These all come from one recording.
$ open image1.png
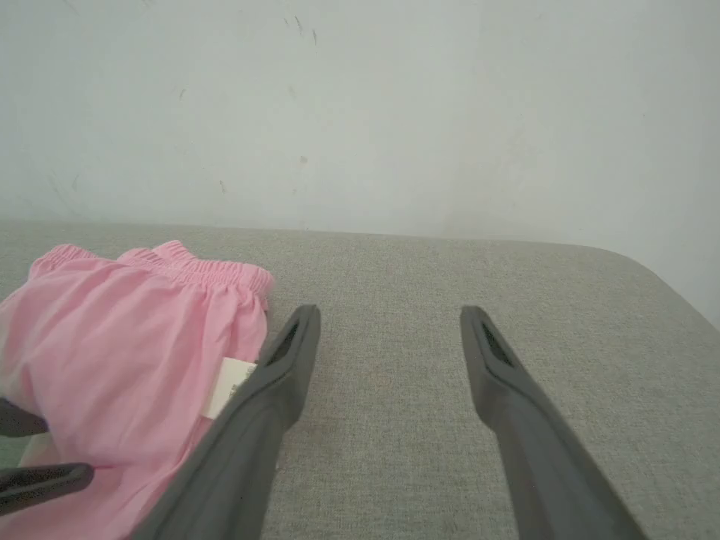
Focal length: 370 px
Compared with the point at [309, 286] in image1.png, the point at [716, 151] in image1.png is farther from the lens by 0.151 meters.
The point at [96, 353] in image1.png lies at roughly 0.153 meters from the camera.
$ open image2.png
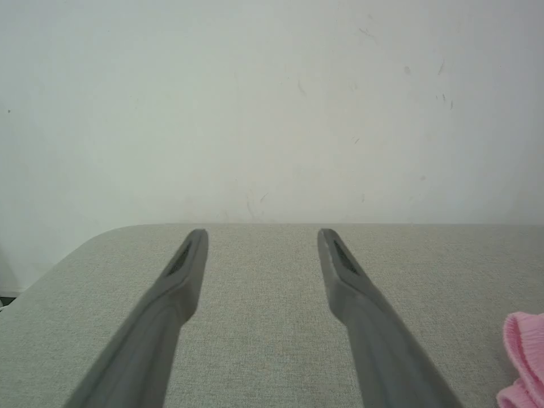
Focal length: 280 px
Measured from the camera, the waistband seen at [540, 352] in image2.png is 0.199 meters away.
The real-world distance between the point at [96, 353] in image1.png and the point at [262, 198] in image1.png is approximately 0.454 meters.
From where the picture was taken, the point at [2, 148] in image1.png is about 0.583 meters away.
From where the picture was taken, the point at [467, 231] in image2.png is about 0.449 meters away.
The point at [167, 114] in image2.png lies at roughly 0.600 meters from the camera.
